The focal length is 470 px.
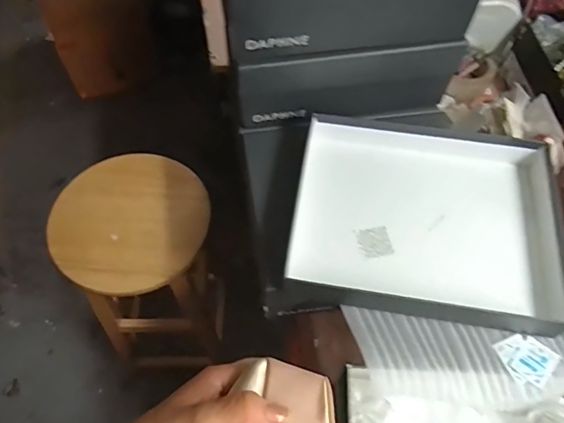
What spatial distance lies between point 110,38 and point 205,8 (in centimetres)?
74.9

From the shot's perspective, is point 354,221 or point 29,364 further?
point 29,364

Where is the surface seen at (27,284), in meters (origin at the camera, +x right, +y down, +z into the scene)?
(-0.741, 0.213, 1.383)

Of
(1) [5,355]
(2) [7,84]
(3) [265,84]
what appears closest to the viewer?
(3) [265,84]

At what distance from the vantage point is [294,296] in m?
0.565

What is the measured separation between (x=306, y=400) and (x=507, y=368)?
1.003ft

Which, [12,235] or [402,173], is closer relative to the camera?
[402,173]

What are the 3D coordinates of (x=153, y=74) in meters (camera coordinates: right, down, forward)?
(-0.458, -0.492, 1.701)

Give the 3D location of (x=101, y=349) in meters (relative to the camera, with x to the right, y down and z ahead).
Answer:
(-0.505, 0.386, 1.329)

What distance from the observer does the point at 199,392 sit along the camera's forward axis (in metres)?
0.308

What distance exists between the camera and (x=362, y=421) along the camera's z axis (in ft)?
1.618

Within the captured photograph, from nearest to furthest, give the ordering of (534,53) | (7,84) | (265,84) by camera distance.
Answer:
(265,84)
(534,53)
(7,84)

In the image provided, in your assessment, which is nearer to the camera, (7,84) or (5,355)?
(5,355)

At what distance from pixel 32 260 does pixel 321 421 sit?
132.9 cm

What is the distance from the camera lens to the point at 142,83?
5.597 feet

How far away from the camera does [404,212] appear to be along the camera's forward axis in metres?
0.603

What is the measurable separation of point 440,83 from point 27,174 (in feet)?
4.742

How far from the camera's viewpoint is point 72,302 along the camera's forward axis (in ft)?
4.398

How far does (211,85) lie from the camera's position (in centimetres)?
181.0

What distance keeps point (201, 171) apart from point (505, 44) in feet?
3.109

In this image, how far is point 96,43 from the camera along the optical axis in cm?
156.8

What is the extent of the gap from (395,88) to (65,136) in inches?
55.08

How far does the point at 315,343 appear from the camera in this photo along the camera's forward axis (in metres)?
0.635
